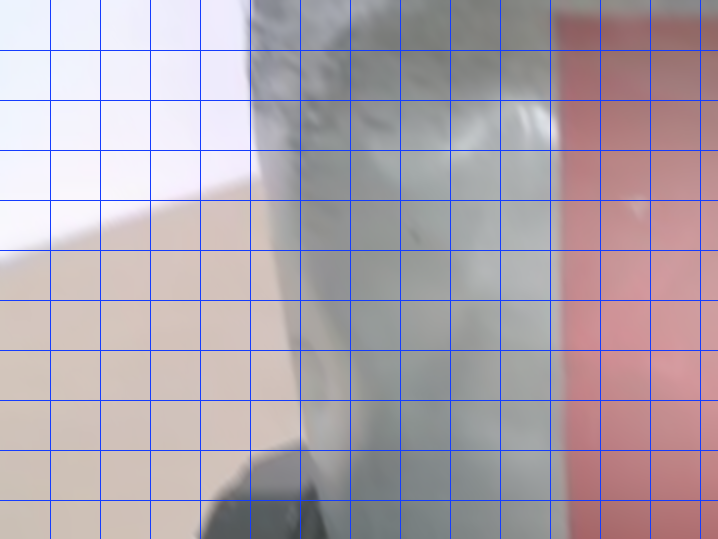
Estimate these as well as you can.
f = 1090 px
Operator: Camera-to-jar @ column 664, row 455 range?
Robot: 2.3 inches.
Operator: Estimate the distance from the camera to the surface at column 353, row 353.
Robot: 2.6 inches.
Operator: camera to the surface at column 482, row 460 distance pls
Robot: 2.5 inches.
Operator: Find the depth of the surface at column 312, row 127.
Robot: 2.5 inches.
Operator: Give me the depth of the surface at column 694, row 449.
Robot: 2.3 inches.
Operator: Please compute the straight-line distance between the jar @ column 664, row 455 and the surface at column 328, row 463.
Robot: 0.9 inches.
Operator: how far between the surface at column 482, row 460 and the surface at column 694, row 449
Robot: 0.5 inches.
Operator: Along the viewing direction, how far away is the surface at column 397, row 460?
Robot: 2.6 inches.
